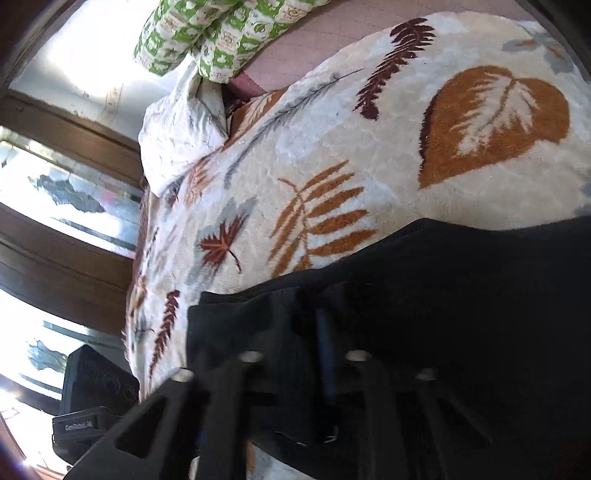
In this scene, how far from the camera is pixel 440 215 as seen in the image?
111 millimetres

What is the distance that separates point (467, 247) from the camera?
0.092 m

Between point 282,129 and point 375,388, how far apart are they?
0.294 meters

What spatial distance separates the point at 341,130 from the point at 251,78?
30.2 cm

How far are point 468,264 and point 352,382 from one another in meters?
0.079

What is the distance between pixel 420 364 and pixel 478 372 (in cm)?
3.2

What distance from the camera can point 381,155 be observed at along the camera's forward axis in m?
0.149

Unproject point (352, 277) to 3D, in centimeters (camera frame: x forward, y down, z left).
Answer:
(12.9, 1.4, -3.0)

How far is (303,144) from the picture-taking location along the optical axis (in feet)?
0.722

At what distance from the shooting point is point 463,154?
0.347 ft

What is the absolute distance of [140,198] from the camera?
0.963 meters

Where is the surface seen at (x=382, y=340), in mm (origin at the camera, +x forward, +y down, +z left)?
(107, 45, -42)

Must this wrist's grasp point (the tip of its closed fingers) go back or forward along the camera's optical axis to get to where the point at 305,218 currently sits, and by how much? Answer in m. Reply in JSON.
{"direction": "forward", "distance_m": 0.054}

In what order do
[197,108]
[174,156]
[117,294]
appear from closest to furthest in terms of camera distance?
[197,108] → [174,156] → [117,294]

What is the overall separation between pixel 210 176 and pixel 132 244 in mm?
899

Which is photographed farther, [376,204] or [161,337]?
[161,337]

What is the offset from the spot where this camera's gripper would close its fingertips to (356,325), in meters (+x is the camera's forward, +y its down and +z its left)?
(-0.015, 0.002, -0.028)

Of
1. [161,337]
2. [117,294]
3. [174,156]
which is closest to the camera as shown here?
[161,337]

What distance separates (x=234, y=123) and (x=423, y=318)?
0.459 meters

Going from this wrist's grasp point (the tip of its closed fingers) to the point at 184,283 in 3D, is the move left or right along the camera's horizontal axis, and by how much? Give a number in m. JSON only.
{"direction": "left", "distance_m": 0.178}

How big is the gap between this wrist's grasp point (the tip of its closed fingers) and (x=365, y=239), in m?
0.062

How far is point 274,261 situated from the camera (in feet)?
0.632

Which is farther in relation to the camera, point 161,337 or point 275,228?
point 161,337

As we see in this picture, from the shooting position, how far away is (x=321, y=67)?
271 millimetres

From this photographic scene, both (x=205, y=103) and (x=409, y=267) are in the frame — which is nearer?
(x=409, y=267)

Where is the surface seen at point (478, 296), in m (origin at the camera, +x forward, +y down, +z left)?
(0.083, 0.020, -0.085)

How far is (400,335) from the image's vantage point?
0.336 feet
